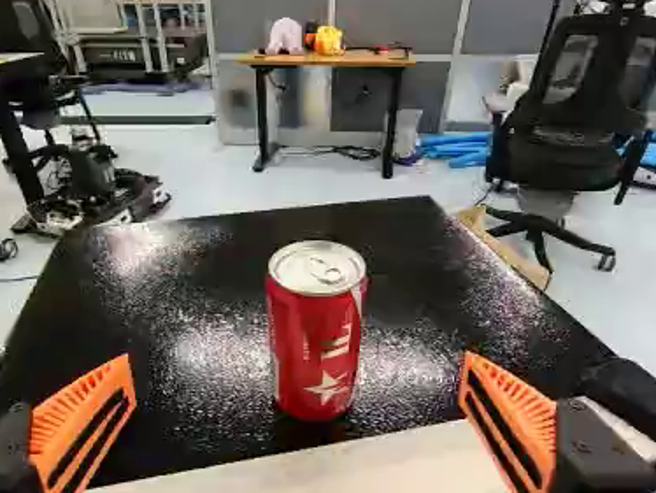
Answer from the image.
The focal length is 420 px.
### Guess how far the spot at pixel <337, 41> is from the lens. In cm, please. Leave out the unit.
257.8

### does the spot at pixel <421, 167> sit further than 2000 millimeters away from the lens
yes

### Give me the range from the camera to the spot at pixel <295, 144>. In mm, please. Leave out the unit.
3395

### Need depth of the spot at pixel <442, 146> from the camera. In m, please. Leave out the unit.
3.117

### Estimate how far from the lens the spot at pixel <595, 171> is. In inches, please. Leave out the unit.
69.4

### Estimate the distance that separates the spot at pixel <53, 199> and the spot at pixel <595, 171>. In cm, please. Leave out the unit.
247.3

